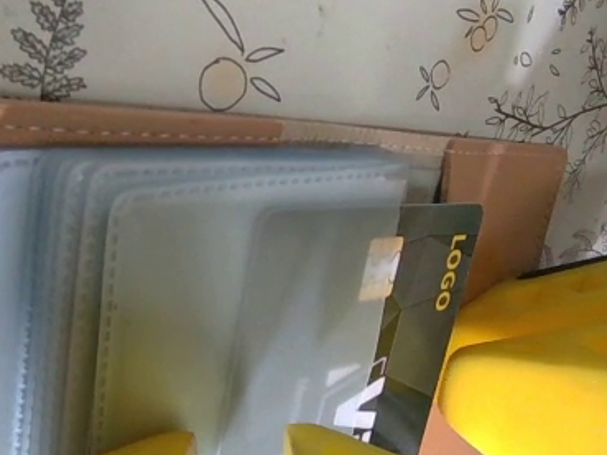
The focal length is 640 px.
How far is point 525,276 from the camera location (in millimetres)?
166

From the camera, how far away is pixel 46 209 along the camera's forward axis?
0.235ft

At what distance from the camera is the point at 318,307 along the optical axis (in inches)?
4.08

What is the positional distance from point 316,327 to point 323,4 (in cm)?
5.2

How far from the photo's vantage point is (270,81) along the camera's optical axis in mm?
99

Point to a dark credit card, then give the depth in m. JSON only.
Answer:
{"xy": [430, 307], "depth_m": 0.130}

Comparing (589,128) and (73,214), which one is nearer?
(73,214)

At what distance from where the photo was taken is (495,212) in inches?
5.92

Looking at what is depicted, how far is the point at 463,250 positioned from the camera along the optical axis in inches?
5.29

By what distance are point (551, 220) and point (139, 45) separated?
5.39 inches

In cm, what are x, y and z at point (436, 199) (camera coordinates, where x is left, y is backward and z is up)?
(-2.6, -13.3, 0.6)

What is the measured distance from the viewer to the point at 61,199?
70mm

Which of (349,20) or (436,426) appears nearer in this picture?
(349,20)

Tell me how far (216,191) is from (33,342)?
0.030 m

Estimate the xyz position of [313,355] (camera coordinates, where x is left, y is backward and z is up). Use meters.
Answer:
(-0.001, -0.107, -0.021)

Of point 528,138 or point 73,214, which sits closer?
point 73,214

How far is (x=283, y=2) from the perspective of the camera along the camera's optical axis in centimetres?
9.6

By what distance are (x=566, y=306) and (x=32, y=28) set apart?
121mm
